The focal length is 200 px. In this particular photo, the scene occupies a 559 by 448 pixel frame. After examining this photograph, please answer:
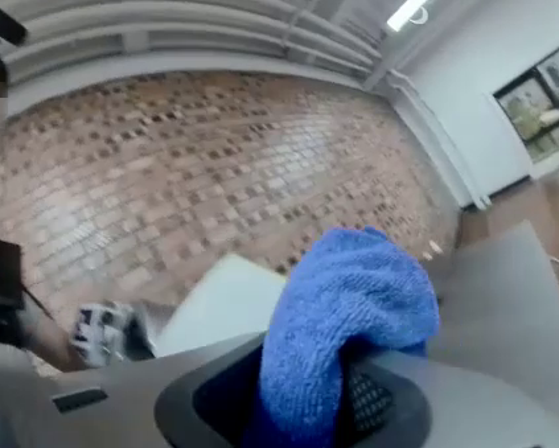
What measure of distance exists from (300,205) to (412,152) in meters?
2.321

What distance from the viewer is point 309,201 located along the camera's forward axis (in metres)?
1.076

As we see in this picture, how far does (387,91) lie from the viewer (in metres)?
2.747

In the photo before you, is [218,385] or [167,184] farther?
[167,184]

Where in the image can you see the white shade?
(214,303)

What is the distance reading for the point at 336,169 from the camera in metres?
1.306

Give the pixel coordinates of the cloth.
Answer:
[344,313]

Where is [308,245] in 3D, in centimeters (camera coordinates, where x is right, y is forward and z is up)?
(14.2, 95.6, -10.3)

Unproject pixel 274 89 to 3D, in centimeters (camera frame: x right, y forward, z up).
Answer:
(-5.2, 140.3, 105.3)

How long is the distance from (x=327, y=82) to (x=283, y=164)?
1.600m

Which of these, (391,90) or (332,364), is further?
(391,90)

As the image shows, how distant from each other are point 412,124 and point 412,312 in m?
3.774

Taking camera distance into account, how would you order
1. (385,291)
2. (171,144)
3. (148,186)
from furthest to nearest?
(171,144), (148,186), (385,291)

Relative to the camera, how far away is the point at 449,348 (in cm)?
28.6

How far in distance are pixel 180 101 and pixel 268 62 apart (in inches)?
43.14

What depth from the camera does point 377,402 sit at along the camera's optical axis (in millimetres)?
56

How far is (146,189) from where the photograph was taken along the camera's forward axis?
727mm

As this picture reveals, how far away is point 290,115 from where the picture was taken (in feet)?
4.380

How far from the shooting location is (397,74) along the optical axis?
2.200 metres
